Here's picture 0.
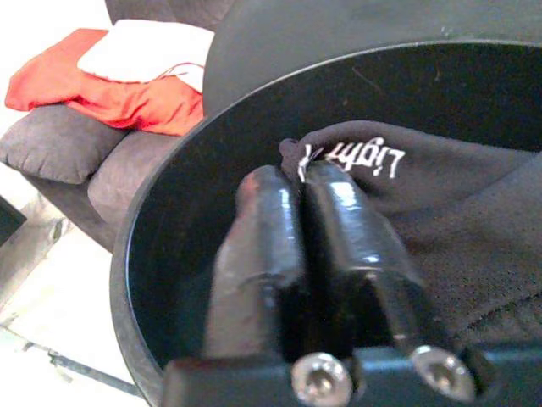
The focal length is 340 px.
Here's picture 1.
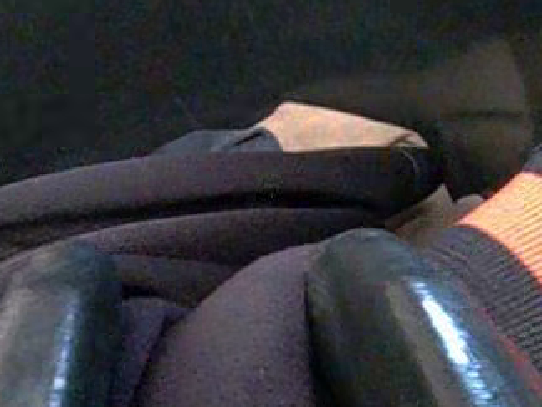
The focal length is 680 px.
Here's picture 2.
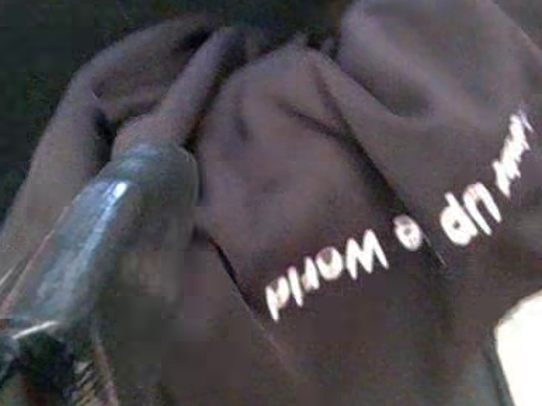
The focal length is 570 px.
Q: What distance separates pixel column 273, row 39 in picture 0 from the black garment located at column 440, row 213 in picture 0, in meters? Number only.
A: 0.312
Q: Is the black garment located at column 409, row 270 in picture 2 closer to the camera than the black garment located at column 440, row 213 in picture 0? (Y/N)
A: N
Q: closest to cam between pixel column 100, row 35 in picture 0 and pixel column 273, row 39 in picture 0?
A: pixel column 273, row 39 in picture 0
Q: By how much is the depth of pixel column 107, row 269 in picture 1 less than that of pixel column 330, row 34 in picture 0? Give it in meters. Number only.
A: 0.240
